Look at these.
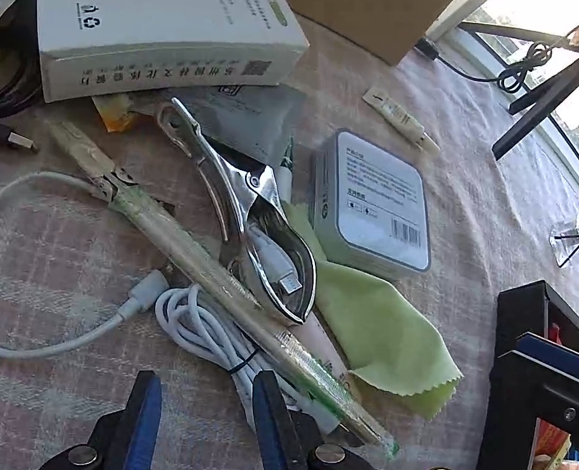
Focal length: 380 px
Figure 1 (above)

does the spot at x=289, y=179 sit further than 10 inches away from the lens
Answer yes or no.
no

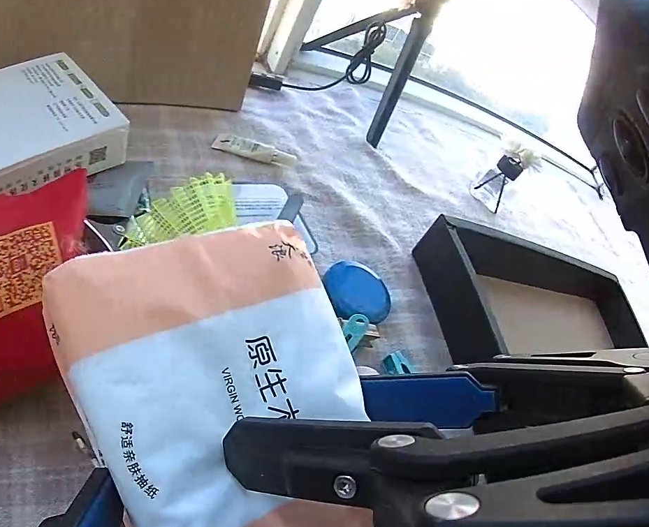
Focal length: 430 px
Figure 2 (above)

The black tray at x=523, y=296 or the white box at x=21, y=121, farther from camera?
black tray

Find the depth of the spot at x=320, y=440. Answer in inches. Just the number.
3.3

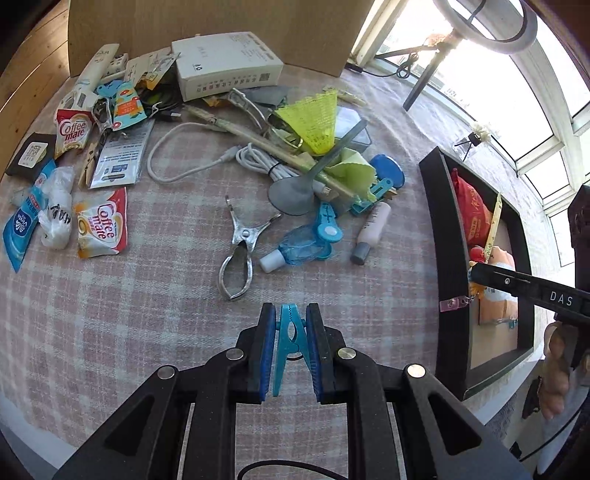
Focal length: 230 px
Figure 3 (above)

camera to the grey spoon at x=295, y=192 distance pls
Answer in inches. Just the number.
6.8

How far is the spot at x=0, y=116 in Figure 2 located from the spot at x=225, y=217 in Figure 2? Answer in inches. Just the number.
6.7

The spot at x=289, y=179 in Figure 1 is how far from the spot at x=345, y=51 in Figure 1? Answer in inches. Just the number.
6.1

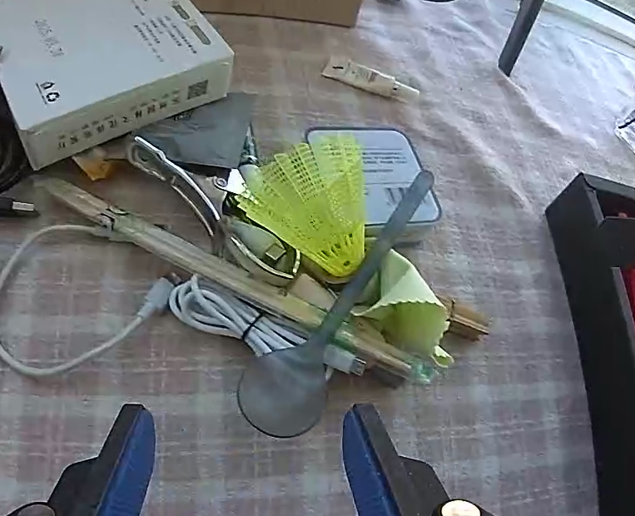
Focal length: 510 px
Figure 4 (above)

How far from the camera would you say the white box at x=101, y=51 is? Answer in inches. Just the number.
9.3

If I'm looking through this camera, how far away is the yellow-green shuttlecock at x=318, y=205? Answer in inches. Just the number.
8.5

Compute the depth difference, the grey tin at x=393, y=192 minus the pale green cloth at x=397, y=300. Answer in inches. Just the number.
2.2

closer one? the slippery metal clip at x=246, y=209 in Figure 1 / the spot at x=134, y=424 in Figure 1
spot at x=134, y=424 in Figure 1

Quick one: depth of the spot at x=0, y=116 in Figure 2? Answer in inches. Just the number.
7.9

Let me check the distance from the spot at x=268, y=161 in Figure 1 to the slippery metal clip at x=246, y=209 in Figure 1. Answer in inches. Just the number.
1.0

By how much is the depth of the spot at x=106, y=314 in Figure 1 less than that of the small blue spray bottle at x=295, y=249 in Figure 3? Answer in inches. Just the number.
1.6

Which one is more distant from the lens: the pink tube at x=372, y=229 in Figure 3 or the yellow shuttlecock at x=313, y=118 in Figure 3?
pink tube

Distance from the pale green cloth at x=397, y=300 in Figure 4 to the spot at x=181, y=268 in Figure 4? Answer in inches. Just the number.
4.2

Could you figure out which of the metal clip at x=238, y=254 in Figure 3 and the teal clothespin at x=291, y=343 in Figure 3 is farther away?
metal clip

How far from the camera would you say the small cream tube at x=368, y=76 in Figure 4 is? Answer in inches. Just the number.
13.7

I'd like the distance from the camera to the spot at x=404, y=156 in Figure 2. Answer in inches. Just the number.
18.6

